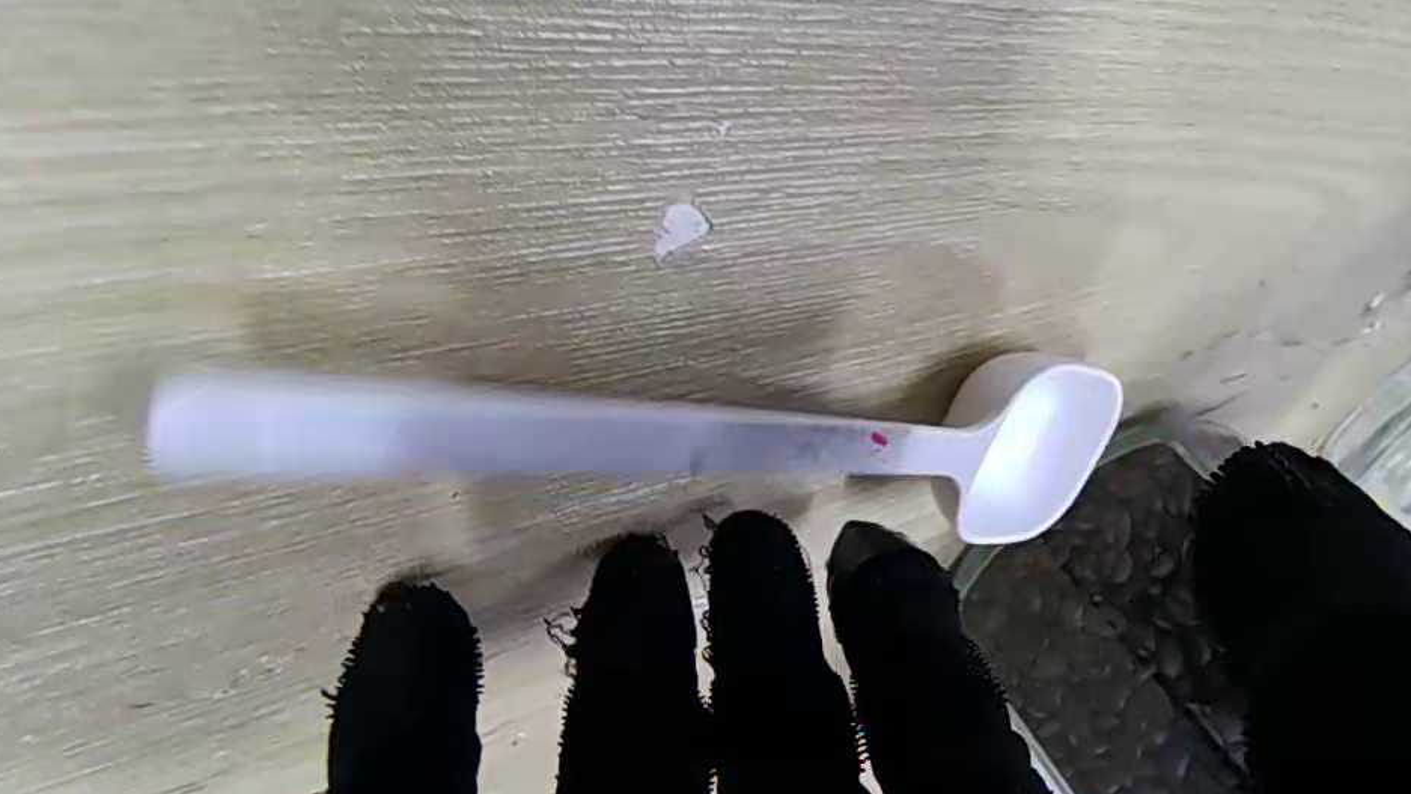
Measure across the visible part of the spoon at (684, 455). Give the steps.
True size ~ 17.7 cm
Endpoints: (150, 466), (1106, 447)
Size in the image = sqrt((1106 - 150)**2 + (466 - 447)**2) = 956 px
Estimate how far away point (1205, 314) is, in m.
0.223
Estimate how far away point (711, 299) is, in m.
0.127
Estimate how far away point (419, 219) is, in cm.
9.5
